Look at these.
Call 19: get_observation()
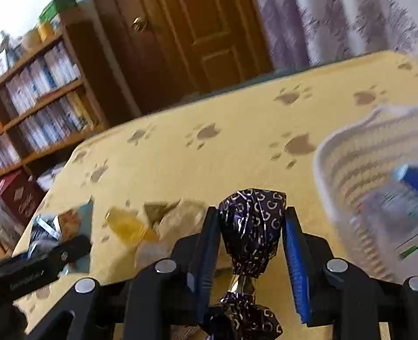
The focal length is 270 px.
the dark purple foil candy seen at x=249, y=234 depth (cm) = 11.0
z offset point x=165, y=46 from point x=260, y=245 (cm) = 112.3
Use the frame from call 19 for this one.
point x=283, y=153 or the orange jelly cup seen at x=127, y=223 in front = orange jelly cup seen at x=127, y=223
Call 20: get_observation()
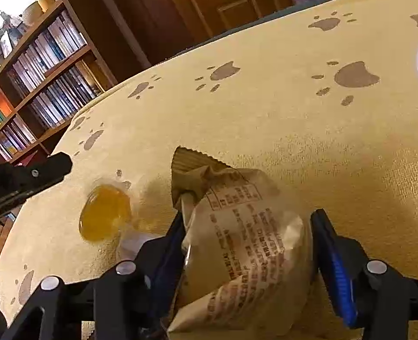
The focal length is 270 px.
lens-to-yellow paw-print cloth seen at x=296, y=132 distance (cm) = 19.0
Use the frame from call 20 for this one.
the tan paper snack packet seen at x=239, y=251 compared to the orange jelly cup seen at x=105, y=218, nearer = tan paper snack packet
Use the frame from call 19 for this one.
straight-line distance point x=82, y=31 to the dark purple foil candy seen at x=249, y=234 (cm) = 136.5
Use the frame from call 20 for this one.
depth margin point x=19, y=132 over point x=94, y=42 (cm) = 55.0
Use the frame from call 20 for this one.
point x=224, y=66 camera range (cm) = 33.0
